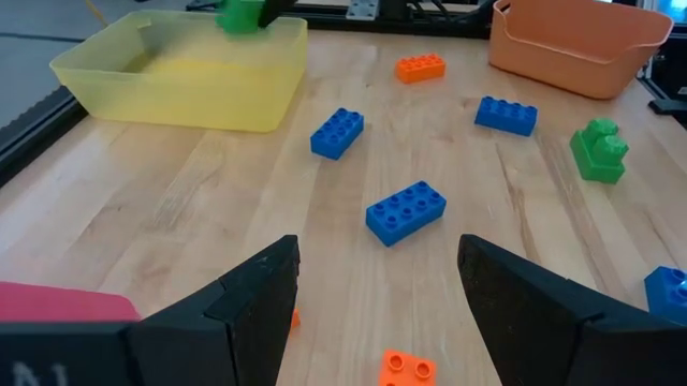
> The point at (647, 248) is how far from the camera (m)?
0.289 m
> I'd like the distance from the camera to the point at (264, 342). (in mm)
77 mm
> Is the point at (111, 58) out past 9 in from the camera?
yes
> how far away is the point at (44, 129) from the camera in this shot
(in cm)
37.2 cm
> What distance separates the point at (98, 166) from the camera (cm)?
35.5 cm
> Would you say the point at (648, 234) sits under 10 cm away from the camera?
no
